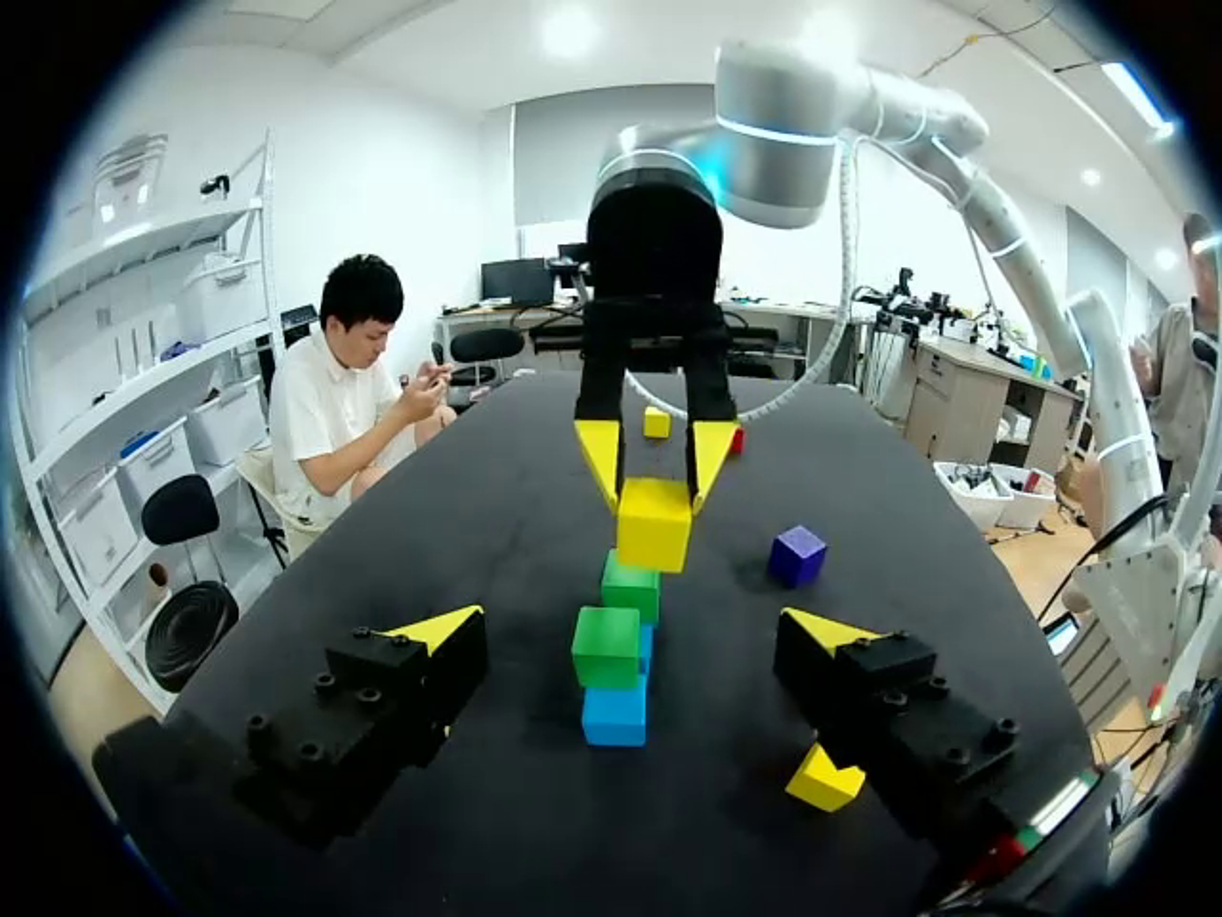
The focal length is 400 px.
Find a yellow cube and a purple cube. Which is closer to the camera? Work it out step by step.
Yellow cube: pixel (655, 507), depth ≈ 17.1 cm
Purple cube: pixel (799, 553), depth ≈ 26.5 cm
Compare the depths: 17.1 < 26.5
Closer: yellow cube
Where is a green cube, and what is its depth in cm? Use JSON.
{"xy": [608, 631], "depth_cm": 18.1}
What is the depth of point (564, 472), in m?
0.439
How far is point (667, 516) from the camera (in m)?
0.166
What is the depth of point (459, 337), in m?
1.517
